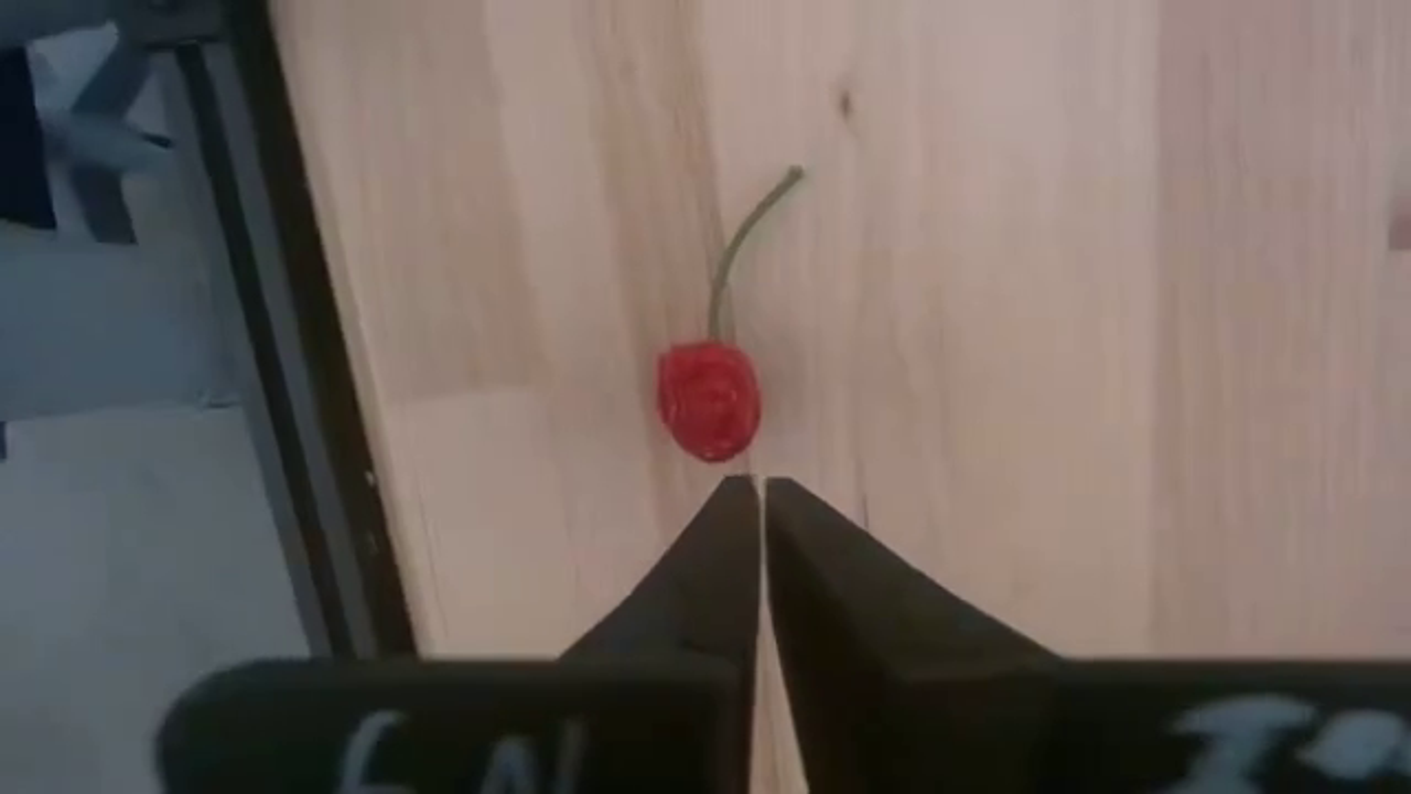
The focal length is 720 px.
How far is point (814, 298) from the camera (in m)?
0.164
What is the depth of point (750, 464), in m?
0.173
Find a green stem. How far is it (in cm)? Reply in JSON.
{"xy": [796, 173], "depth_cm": 15.9}
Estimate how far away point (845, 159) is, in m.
0.158
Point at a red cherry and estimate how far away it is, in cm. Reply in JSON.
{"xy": [708, 387], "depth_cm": 15.4}
